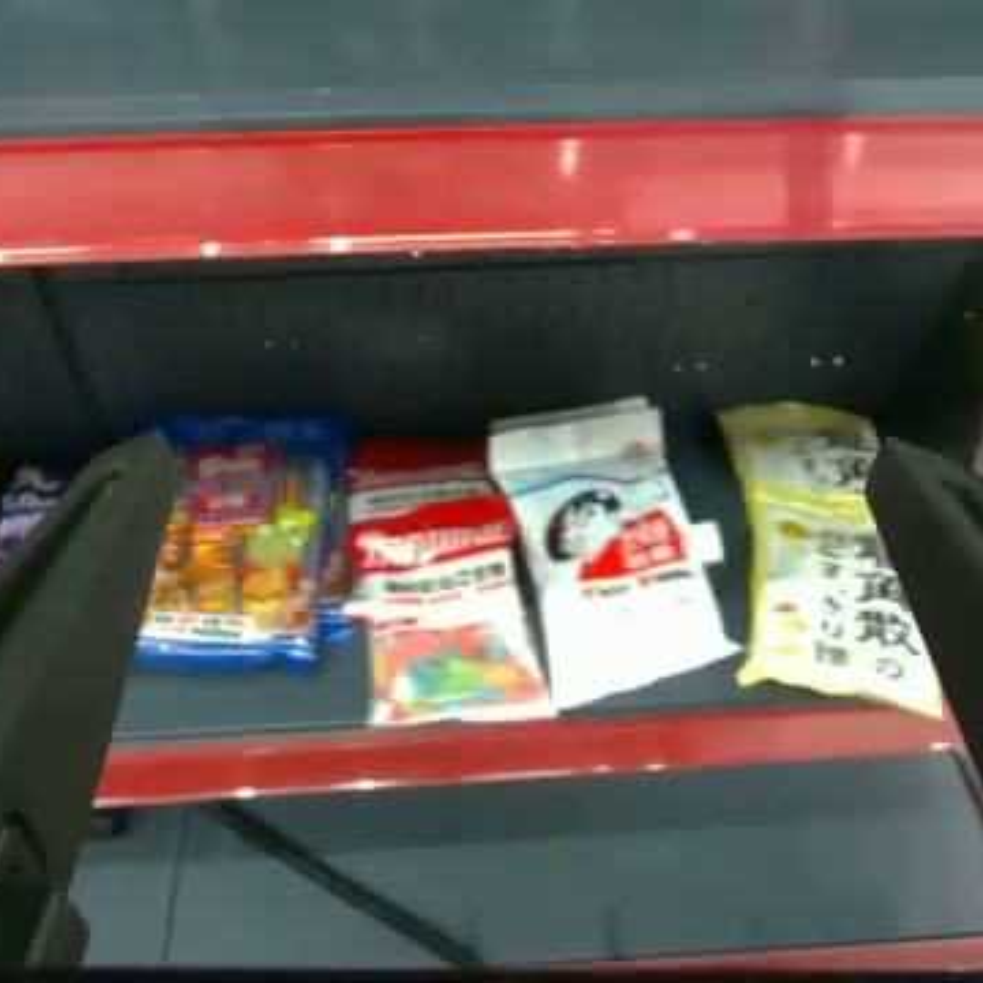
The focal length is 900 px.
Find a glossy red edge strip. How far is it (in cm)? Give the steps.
Location: (555, 187)
Endpoints: (460, 129), (464, 249)
Size in pixels = sqrt((464 - 460)**2 + (249 - 129)**2) = 120 px
Actual size ~ 4.0 cm
Depth = focal length * actual size / size in pixels = 900 * 4.0 / 120 = 30.0 cm
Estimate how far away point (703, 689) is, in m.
0.629
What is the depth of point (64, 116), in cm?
29.9
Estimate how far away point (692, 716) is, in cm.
62.0
